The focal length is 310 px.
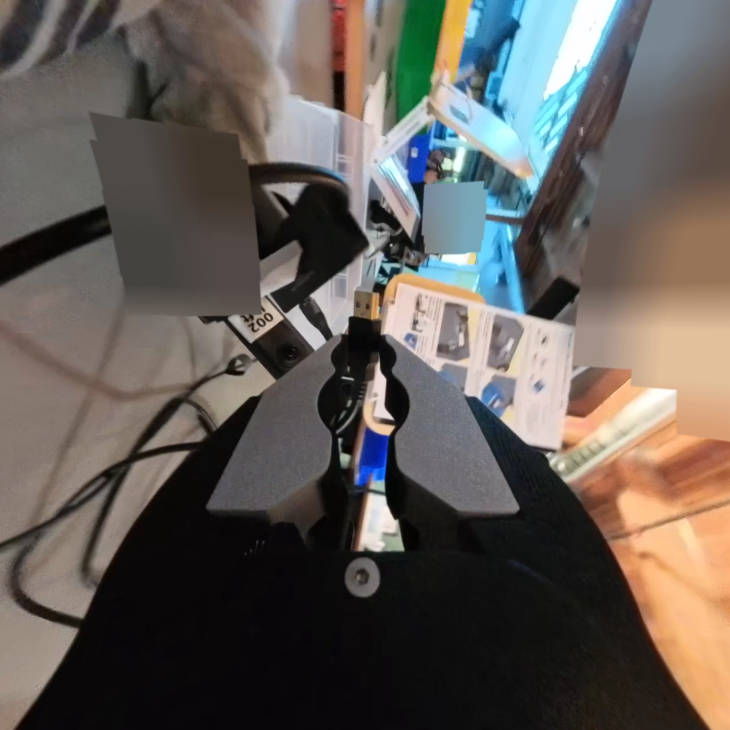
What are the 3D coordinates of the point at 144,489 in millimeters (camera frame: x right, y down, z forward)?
(-195, 111, 271)

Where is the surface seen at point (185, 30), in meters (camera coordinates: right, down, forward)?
(-0.104, -0.194, 0.177)

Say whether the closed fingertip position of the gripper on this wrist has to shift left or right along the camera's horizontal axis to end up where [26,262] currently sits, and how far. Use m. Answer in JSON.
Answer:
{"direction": "left", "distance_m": 0.176}

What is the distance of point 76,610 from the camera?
0.744ft

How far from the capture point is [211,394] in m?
0.348

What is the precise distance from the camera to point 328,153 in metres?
0.312

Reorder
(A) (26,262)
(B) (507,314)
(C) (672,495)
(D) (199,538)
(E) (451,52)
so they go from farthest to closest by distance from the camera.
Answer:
(C) (672,495), (E) (451,52), (B) (507,314), (A) (26,262), (D) (199,538)

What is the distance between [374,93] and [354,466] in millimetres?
1748

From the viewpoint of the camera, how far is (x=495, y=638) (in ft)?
0.143

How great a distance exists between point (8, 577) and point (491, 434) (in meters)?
0.281

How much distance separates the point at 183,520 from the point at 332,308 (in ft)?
1.694

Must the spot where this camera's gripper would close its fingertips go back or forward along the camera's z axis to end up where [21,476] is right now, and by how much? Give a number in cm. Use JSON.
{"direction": "forward", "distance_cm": 2.4}

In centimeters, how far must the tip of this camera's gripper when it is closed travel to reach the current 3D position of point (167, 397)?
22.6

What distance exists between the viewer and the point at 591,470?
272.8 cm

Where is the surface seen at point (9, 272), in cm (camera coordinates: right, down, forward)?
(-18.0, -4.7, 15.5)

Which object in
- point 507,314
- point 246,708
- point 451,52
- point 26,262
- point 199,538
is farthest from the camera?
point 451,52

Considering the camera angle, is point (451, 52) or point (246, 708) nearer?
point (246, 708)

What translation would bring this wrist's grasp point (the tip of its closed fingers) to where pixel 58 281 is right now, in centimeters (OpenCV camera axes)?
(-17.8, -3.5, 2.5)

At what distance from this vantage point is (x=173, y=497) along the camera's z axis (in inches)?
2.63

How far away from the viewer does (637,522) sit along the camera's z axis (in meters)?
2.543

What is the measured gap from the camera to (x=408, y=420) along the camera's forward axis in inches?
3.41

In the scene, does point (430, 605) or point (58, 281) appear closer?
point (430, 605)

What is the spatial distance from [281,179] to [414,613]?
0.120m

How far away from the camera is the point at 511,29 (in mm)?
3876

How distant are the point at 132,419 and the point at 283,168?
0.794ft

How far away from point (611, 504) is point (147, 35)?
4.545 metres

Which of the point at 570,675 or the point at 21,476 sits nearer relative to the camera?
the point at 570,675
